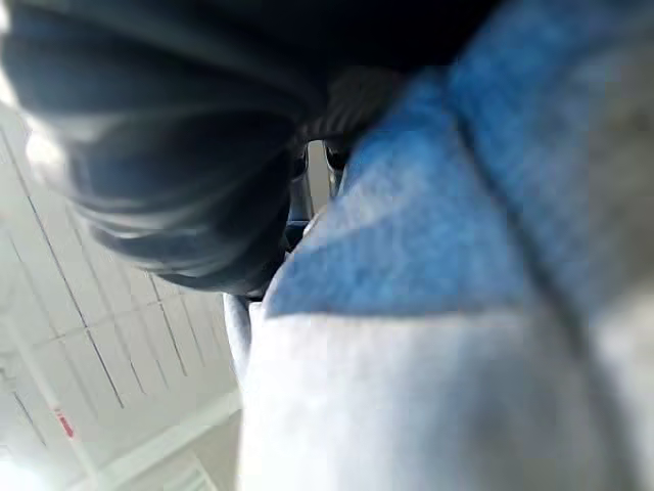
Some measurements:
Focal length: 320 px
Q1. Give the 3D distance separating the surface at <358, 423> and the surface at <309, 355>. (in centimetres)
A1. 1.5 centimetres

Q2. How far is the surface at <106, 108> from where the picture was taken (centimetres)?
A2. Its depth is about 4.6 centimetres.

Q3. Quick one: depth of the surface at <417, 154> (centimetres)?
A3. 6.3 centimetres, roughly.

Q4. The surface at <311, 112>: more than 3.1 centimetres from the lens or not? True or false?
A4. True.

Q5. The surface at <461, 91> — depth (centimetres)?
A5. About 6.4 centimetres.

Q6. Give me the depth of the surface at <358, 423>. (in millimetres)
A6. Estimated at 52 millimetres.

